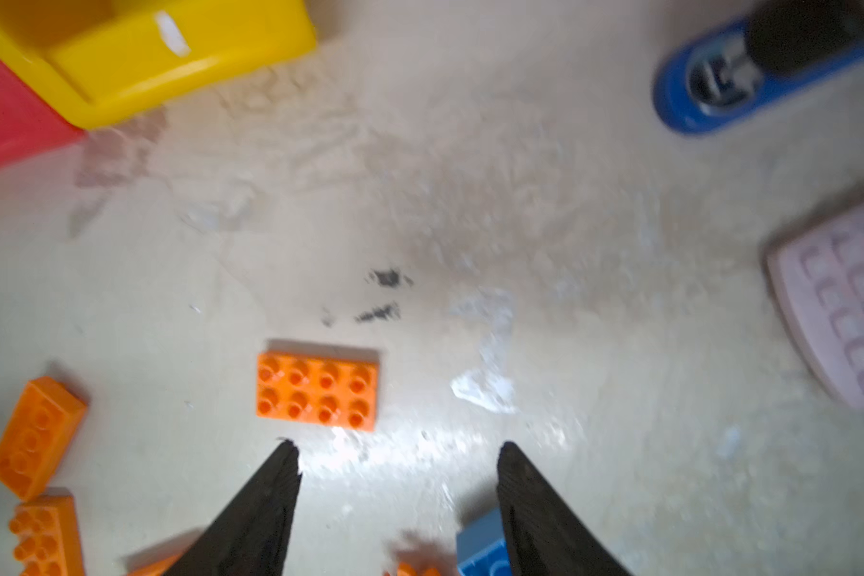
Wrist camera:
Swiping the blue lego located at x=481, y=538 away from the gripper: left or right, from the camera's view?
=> Right.
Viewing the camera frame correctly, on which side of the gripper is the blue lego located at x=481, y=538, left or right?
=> Right.
